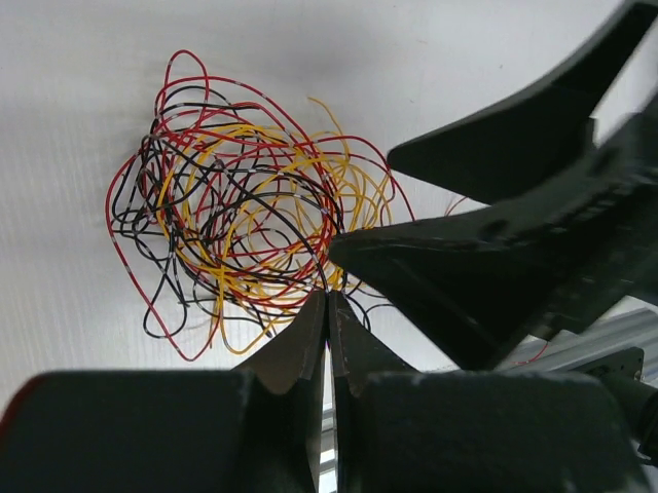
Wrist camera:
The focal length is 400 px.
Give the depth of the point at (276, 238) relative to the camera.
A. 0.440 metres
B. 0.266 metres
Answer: B. 0.266 metres
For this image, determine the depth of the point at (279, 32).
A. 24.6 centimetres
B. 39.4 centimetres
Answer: A. 24.6 centimetres
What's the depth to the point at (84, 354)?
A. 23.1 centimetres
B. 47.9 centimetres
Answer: A. 23.1 centimetres
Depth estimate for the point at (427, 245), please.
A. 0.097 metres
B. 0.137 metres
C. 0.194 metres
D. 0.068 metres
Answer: B. 0.137 metres
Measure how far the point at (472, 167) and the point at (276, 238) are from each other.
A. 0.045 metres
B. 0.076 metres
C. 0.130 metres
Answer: C. 0.130 metres
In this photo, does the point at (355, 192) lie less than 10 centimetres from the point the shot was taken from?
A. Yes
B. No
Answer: B. No
